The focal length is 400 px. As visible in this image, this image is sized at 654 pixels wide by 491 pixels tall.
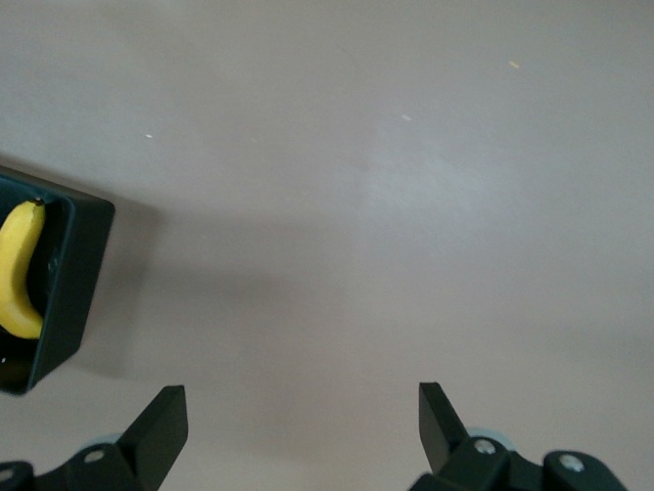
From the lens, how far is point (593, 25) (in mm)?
481

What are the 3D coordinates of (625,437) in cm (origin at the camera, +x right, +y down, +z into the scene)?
(41.1, 26.4, 54.4)

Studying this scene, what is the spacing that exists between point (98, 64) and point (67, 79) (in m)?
0.045

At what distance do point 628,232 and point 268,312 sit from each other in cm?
48.6

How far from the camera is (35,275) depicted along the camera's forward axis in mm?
513

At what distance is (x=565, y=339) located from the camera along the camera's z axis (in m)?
0.530

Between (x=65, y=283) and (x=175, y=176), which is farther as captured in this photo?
(x=175, y=176)

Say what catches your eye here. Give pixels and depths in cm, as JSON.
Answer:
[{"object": "tray", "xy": [72, 277], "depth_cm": 45.5}]

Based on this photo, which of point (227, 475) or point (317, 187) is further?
point (227, 475)

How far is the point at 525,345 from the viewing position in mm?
532

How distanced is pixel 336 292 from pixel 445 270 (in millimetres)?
146

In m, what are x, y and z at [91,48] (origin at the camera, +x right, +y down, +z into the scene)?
(-0.304, -0.253, 0.500)

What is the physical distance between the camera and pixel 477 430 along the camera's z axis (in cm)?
54.7

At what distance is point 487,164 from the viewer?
0.505 metres

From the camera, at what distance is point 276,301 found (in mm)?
533

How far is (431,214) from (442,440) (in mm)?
423

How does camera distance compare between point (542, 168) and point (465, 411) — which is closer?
point (542, 168)

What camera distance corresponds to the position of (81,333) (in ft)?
1.723
